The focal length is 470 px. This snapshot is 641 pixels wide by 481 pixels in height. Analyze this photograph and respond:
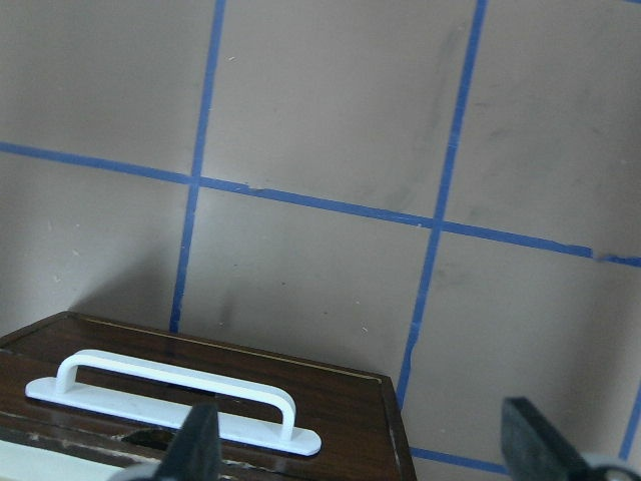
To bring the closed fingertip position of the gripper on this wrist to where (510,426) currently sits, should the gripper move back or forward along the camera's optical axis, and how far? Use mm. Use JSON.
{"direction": "back", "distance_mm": 21}

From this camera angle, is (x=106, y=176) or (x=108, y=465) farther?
(x=106, y=176)

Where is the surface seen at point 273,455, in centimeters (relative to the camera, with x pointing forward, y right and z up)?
(30.8, -3.2, -14.1)

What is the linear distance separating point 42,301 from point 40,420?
232 millimetres

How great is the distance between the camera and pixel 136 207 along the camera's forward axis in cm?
46.8

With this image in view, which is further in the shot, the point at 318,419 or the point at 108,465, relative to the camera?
the point at 318,419

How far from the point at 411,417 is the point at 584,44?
0.398 metres

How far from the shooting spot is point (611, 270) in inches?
17.86

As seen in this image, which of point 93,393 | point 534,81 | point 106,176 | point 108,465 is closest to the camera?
point 108,465

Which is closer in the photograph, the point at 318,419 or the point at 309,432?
the point at 309,432

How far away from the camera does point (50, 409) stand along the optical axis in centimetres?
30.5

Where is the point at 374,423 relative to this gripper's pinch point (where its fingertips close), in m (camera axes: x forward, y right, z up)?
(0.214, 0.030, -0.088)

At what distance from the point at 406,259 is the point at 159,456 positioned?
0.280 meters

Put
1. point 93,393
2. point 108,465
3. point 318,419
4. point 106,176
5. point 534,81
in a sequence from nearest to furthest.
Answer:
point 108,465, point 93,393, point 318,419, point 534,81, point 106,176

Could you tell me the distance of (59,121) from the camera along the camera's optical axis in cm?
46.2

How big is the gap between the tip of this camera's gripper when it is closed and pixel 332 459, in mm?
181

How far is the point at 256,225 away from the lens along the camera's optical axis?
464mm

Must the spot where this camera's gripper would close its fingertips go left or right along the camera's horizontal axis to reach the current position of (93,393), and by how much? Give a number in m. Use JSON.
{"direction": "left", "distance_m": 0.173}

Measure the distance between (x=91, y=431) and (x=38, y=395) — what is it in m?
0.053

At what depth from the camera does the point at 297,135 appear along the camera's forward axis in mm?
452

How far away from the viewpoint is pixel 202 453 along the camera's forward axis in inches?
5.02

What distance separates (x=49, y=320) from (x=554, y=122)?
0.520 metres

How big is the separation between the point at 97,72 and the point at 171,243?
0.181 metres

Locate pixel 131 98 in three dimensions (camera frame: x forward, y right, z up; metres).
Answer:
(0.455, -0.186, 0.141)

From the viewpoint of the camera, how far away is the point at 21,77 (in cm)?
45.8

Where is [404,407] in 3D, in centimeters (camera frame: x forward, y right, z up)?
(48.0, 8.5, -17.0)

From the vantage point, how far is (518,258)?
45.6cm
